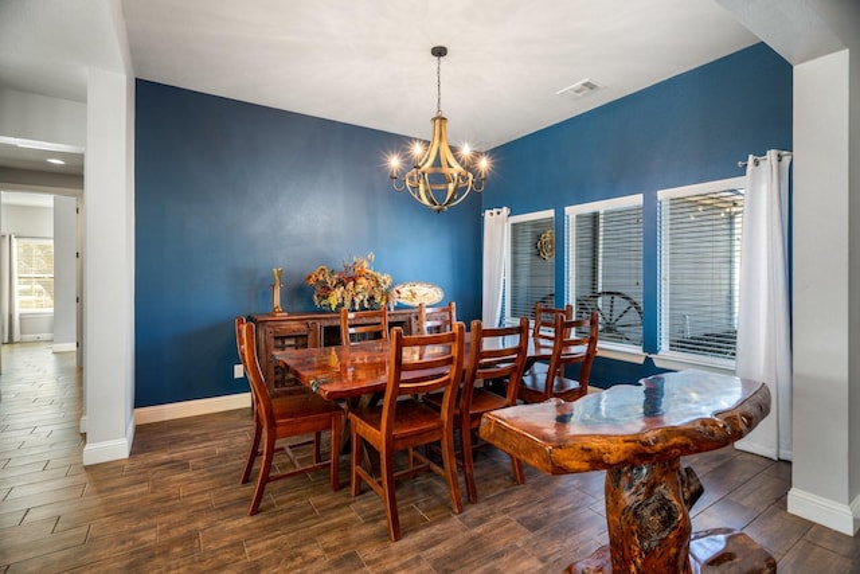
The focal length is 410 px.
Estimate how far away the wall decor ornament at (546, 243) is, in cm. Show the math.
Edge pixels: (545, 230), (545, 260)
Physical size ≈ 35.2 cm
Apparent size = 260 − 230 = 30 px
Depth = focal length × physical size ÷ apparent size = 410 × 35.2 ÷ 30 = 481.1 cm
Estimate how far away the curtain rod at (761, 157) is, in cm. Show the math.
Edge pixels: (736, 164), (791, 152)
Physical size ≈ 39.7 cm
Apparent size = √((791 − 736)² + (164 − 152)²) = 56 px
Depth = focal length × physical size ÷ apparent size = 410 × 39.7 ÷ 56 = 290.7 cm
